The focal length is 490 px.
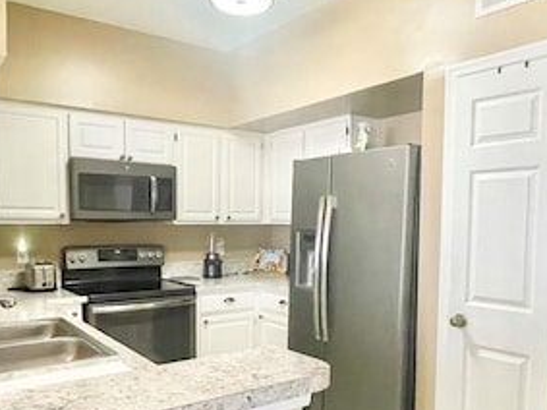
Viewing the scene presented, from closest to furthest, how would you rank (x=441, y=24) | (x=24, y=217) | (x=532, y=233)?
(x=532, y=233) < (x=441, y=24) < (x=24, y=217)

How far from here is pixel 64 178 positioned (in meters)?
3.24

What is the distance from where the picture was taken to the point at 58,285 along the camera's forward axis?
3.35m

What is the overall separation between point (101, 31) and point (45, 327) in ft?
6.91

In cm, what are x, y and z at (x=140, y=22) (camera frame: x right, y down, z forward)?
(-92, -122, 343)

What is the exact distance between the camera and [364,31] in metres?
2.87

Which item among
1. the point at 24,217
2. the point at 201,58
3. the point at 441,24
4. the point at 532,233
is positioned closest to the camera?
the point at 532,233

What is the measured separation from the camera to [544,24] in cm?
209

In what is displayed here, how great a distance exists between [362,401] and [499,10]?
6.59 ft

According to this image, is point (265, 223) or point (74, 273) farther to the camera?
point (265, 223)

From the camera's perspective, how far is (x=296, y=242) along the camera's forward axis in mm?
3043

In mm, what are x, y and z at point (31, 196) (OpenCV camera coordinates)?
(-1562, -38, 3108)

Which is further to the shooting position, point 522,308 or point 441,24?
point 441,24

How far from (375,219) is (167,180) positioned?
5.40ft

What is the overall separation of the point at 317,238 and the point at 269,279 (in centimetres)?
138

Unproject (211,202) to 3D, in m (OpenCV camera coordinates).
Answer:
(-0.50, 0.00, 3.90)

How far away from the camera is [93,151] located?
11.1 feet

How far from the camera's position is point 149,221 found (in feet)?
11.6

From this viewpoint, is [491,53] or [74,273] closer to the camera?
[491,53]

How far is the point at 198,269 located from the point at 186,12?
6.61ft

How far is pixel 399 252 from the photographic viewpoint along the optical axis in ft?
8.11

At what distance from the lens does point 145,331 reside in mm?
3204

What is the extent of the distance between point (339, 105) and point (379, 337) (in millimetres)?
1529
